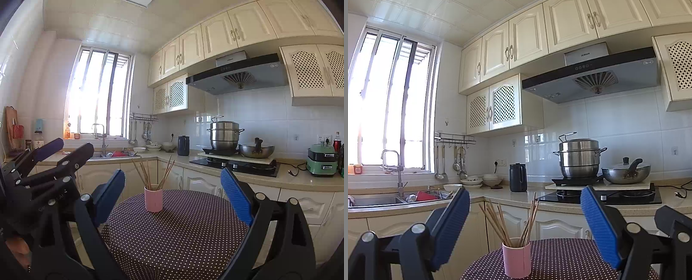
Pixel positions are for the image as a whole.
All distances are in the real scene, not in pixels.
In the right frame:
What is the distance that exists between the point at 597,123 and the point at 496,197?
3.117 feet

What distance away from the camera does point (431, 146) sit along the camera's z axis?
163.6 centimetres

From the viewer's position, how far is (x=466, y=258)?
1.109 m

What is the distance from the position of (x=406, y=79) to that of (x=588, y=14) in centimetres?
165.1

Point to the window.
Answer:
[390, 117]

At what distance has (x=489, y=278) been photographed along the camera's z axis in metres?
0.442

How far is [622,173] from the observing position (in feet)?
2.940

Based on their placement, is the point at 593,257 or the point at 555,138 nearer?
the point at 593,257

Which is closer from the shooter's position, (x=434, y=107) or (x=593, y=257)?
(x=593, y=257)

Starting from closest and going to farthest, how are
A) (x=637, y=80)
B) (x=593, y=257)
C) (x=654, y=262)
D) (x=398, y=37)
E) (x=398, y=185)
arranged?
(x=654, y=262), (x=593, y=257), (x=637, y=80), (x=398, y=185), (x=398, y=37)

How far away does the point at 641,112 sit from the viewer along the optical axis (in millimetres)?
1182

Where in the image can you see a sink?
(375, 201)

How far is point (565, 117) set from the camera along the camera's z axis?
62.75 inches

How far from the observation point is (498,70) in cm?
153.2

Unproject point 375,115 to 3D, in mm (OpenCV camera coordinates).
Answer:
(-1246, -208, 1280)

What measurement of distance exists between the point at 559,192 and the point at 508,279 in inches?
35.11

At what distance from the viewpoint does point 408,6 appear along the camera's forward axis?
1.123 metres

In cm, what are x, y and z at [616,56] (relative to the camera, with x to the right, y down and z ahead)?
(51.4, -45.0, 85.8)

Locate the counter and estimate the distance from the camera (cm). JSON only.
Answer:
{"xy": [493, 195], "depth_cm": 134.8}

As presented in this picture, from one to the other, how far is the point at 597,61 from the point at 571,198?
81.7 cm
